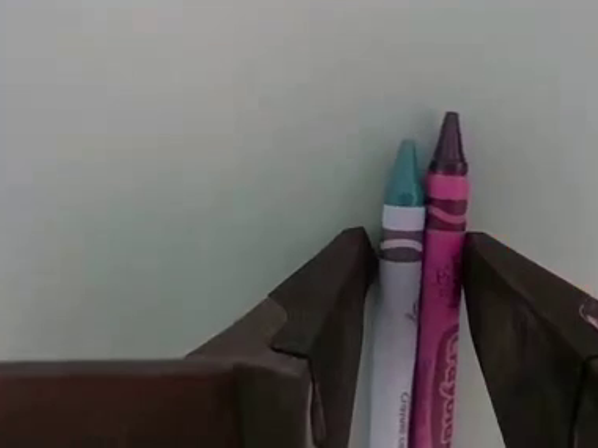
What would it take, sideways and vertically, for the arm to point at the purple crayon near (438, 293)? Answer in a sentence.
Answer:
Shift 5mm to the right and 2mm down.
Tell me the distance between the camera and the teal crayon near (402, 277). Tell me briefly.
Answer:
100mm, roughly.
